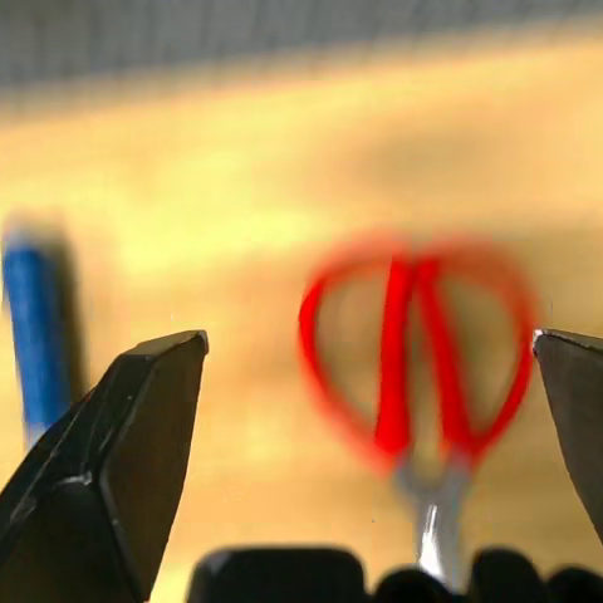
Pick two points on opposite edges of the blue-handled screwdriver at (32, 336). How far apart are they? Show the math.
Actual span ≈ 1.8 cm
Edges: (15, 339), (63, 332)
Span in pixels = √((63 − 15)² + (339 − 332)²) = 49 px
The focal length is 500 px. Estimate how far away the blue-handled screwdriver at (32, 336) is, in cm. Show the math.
Depth = focal length × actual span / span in pixels = 500 × 1.8 / 49 = 18.4 cm
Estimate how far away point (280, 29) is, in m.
0.227
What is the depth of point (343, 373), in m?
0.184
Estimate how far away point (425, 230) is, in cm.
19.9
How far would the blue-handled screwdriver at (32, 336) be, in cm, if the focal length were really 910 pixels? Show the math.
Depth = focal length × actual span / span in pixels = 910 × 1.8 / 49 = 33.4 cm
